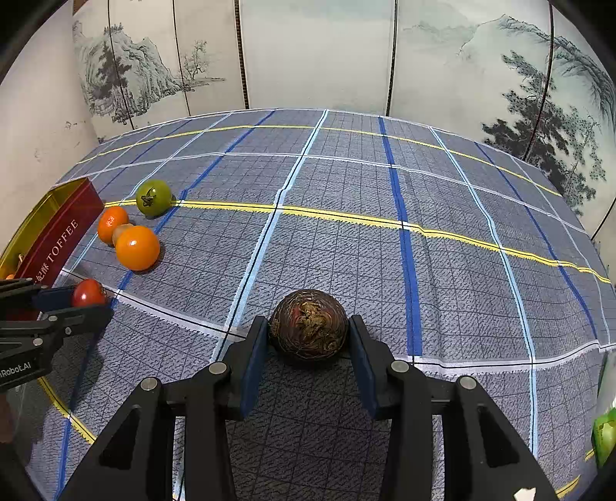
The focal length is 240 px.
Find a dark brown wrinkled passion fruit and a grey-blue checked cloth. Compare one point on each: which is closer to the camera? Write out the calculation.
Dark brown wrinkled passion fruit: at (308, 326), depth ~ 10.2 cm
Grey-blue checked cloth: at (385, 239), depth ~ 16.9 cm
Comparison: 10.2 < 16.9
Closer: dark brown wrinkled passion fruit
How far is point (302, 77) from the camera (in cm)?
60.1
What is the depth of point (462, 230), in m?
0.176
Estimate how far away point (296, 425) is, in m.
0.094
